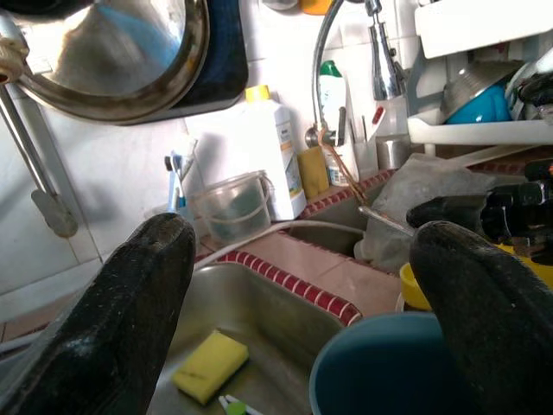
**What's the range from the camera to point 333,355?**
16.6 centimeters

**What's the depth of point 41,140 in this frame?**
45.1 centimeters

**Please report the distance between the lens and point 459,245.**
8.0 centimeters

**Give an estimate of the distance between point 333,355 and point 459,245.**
10.7 centimeters

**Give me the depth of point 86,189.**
49.0 centimeters

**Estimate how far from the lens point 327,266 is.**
41.9 centimeters

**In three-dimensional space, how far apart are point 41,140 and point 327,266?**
40.3 centimeters

